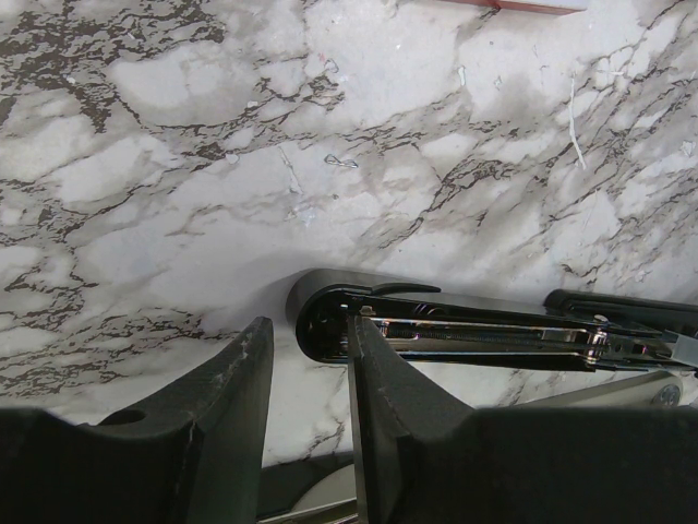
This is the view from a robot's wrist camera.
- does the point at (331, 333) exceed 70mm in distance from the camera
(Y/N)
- Y
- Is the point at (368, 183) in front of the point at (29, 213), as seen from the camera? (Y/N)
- N
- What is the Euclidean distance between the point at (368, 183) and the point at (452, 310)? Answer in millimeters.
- 57mm
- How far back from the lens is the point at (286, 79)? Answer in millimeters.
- 148mm
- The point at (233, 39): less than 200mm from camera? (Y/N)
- Y
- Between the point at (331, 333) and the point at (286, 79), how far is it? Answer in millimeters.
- 85mm
